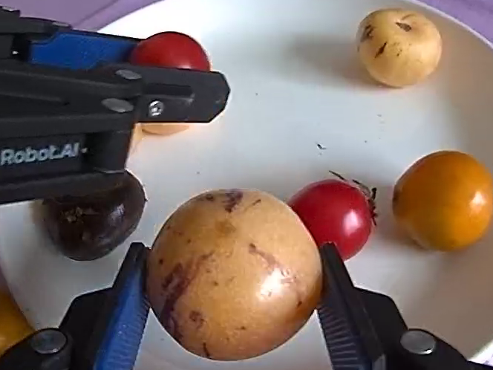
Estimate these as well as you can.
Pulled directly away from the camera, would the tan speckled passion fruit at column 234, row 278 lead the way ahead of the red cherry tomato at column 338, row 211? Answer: No.
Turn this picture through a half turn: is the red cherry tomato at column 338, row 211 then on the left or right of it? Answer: Left.
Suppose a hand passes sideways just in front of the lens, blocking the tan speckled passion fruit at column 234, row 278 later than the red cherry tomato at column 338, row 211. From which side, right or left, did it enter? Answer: Right.
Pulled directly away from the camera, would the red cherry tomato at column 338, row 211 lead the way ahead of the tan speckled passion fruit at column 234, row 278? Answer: Yes.
